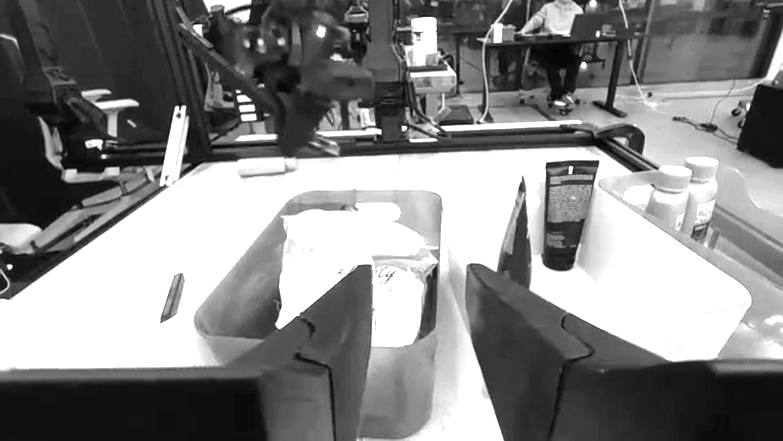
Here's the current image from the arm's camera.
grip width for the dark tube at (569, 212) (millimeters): 37
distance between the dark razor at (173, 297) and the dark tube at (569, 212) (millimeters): 360
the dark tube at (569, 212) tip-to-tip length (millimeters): 102
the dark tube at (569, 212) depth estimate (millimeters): 351
